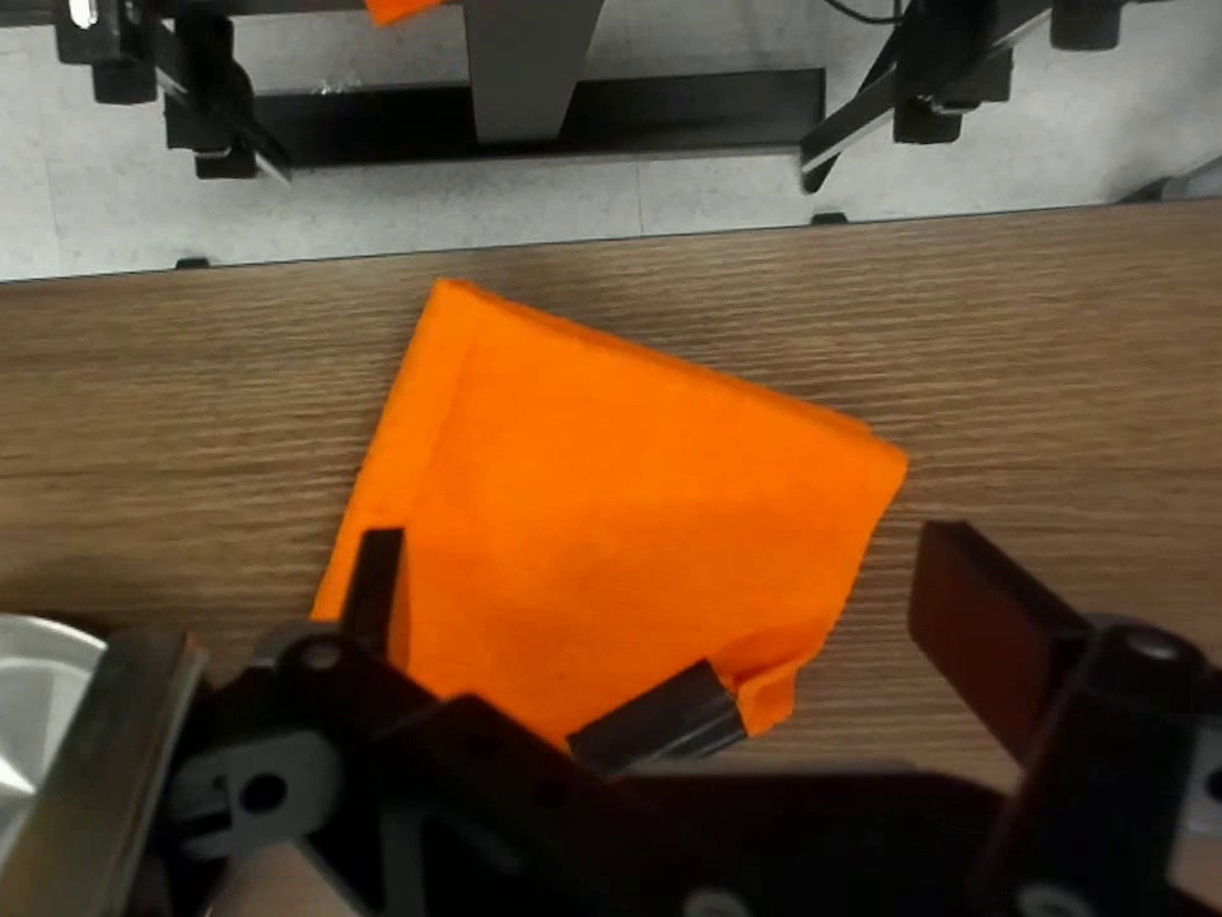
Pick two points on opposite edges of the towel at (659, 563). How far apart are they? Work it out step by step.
Real size ≈ 16.5 cm
Opposite edges: (365, 459), (832, 625)
Apparent size = √((832 − 365)² + (625 − 459)²) = 496 px
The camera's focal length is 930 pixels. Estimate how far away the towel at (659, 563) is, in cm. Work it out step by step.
Depth = focal length × real size / apparent size = 930 × 16.5 / 496 = 30.9 cm
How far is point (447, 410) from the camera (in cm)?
29.5
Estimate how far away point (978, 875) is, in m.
0.08
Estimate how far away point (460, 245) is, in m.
0.98
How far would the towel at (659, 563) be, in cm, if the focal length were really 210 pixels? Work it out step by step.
Depth = focal length × real size / apparent size = 210 × 16.5 / 496 = 7.0 cm
